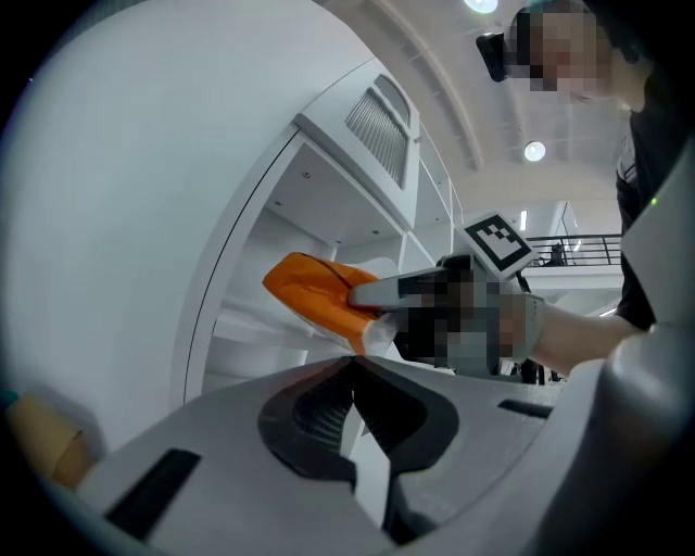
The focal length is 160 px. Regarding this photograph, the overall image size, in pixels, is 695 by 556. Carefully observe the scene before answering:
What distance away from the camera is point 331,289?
0.589 feet

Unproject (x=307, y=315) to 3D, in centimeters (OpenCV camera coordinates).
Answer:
(-4.4, 4.0, 17.0)

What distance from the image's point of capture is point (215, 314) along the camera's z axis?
0.12 meters

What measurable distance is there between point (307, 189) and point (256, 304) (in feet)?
0.92

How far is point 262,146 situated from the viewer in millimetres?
144

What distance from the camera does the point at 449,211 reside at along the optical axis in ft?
2.27

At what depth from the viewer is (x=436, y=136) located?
2960 millimetres

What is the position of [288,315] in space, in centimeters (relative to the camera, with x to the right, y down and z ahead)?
(-15.9, 9.9, 40.8)

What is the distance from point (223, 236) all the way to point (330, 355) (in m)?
0.34

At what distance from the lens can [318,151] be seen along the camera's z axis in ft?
0.63

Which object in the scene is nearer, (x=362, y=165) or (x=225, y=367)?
(x=362, y=165)

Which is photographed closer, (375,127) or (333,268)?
(333,268)

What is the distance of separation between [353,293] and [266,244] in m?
0.30

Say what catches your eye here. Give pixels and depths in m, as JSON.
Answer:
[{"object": "orange pack", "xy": [314, 295], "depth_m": 0.178}]

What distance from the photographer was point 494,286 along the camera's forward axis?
105 mm

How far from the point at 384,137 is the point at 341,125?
0.513 feet

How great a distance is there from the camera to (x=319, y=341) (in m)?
0.20

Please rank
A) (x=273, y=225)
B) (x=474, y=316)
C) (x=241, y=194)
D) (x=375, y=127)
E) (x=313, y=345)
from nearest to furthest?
(x=474, y=316)
(x=241, y=194)
(x=313, y=345)
(x=375, y=127)
(x=273, y=225)
